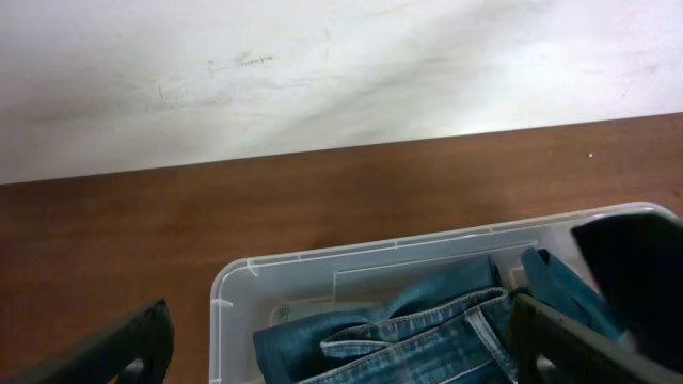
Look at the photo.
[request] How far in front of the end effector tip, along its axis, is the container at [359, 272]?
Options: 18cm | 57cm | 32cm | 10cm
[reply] 18cm
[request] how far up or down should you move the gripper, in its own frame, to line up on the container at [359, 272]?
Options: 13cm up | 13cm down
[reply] 13cm down
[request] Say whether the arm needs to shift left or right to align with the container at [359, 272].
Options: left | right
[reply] right
